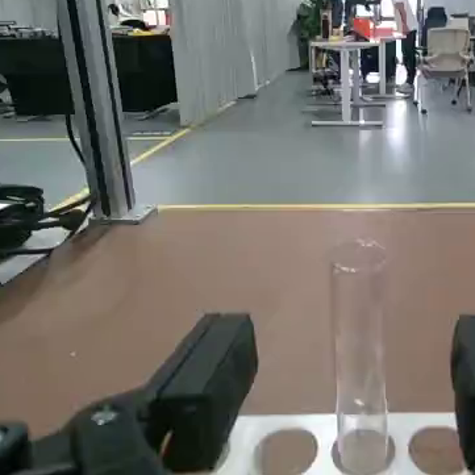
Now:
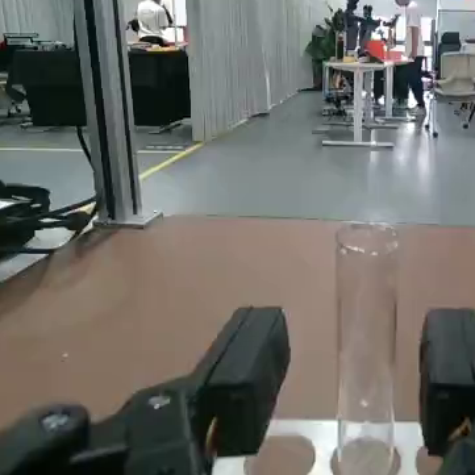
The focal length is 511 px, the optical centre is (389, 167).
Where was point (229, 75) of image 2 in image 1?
[214, 58]
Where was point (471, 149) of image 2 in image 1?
[460, 125]
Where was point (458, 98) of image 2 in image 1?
[446, 73]
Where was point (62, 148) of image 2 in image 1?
[48, 137]
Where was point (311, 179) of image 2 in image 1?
[301, 161]
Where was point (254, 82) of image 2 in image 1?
[240, 64]
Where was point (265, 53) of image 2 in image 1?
[249, 34]
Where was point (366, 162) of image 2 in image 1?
[356, 141]
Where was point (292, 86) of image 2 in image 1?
[279, 66]
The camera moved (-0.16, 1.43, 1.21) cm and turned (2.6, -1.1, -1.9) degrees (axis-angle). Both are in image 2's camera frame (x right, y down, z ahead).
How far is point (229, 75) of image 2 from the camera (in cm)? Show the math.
In image 1: (214, 58)
Lens distortion: small
Corrected for the turn = (214, 58) rotated by (-2.6, 1.1, 1.9) degrees = (230, 77)
Parallax in y = 77 - 75 = 2 px, too small to triangulate
Estimated depth ≈ 517.0 cm
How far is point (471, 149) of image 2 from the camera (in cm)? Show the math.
In image 1: (460, 125)
Lens distortion: small
Corrected for the turn = (460, 125) rotated by (-2.6, 1.1, 1.9) degrees = (471, 151)
Parallax in y = 151 - 149 = 2 px, too small to triangulate
Estimated depth ≈ 453.3 cm
